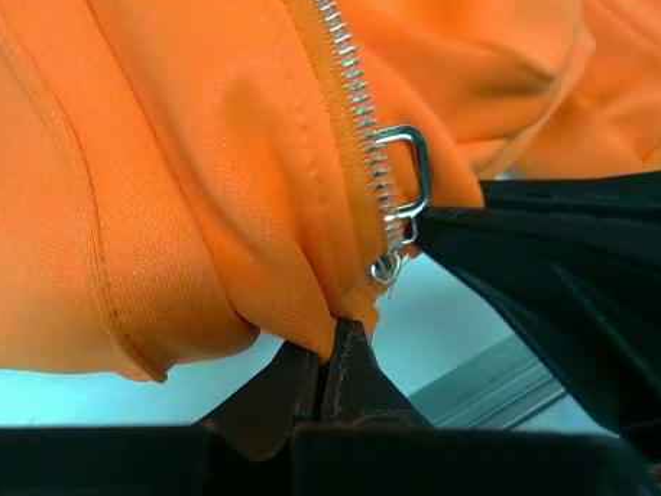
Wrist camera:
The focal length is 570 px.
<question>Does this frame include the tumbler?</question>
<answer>no</answer>
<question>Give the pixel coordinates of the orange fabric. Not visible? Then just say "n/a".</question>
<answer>(119, 164)</answer>
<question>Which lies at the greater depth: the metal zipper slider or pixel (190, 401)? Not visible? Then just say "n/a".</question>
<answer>pixel (190, 401)</answer>
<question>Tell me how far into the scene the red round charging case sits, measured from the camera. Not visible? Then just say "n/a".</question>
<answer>n/a</answer>
